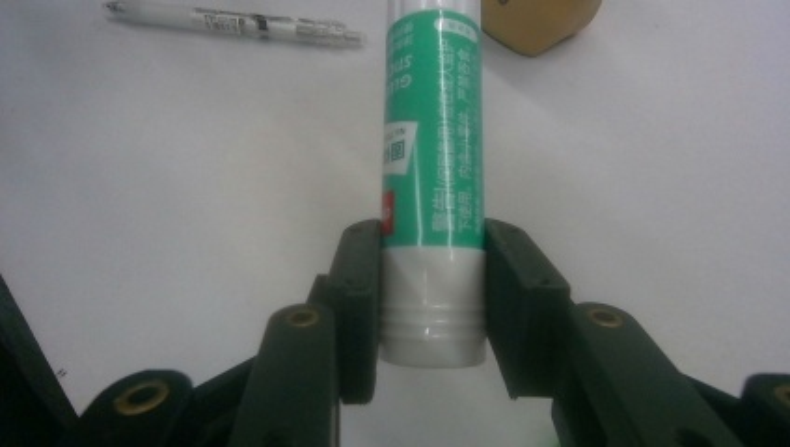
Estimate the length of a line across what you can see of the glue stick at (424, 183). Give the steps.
Actual size ≈ 2.0 cm
Opposite edges: (382, 183), (481, 183)
Size in the image = 481 − 382 = 99 px
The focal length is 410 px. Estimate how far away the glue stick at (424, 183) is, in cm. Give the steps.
Distance = focal length × actual size / size in the image = 410 × 2.0 / 99 = 8.3 cm
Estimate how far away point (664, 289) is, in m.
0.169
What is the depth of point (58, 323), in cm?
15.2
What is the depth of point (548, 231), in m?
0.179
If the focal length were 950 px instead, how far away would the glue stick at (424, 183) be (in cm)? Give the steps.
Distance = focal length × actual size / size in the image = 950 × 2.0 / 99 = 19.2 cm
